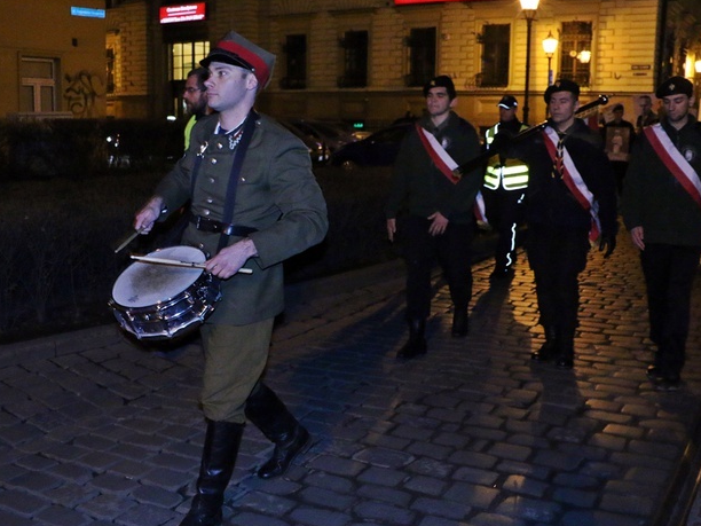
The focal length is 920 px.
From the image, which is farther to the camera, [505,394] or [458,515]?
[505,394]

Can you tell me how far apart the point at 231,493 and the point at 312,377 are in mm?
1990

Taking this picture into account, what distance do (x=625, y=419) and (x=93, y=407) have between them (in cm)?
327

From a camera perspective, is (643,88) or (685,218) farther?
(643,88)

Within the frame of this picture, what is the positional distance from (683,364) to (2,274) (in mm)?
4973

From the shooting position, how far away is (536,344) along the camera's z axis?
7.30 m

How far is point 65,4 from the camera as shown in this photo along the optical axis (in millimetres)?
25684

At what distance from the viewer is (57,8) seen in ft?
83.8

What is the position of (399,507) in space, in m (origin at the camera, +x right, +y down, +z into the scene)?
(0.23, 1.14, 4.29)

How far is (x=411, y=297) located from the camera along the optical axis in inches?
270

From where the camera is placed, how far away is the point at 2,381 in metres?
6.05

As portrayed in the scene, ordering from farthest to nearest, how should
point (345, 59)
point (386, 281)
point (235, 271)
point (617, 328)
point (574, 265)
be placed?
point (345, 59)
point (386, 281)
point (617, 328)
point (574, 265)
point (235, 271)

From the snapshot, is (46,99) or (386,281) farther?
(46,99)

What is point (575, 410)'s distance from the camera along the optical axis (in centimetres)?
567

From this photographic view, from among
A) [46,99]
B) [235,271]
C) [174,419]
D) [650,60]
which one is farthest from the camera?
[650,60]

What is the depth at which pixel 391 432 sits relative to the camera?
17.3 ft

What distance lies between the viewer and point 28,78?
2542 cm

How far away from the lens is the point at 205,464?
4004 mm

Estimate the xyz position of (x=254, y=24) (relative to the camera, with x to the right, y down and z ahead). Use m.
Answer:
(-4.93, -12.29, 47.26)

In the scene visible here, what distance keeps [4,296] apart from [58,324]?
46 cm

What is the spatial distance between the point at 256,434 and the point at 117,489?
3.18ft

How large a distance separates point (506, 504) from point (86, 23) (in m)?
24.8

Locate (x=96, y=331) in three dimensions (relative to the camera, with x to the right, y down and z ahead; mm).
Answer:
(-1882, 510, 6837)
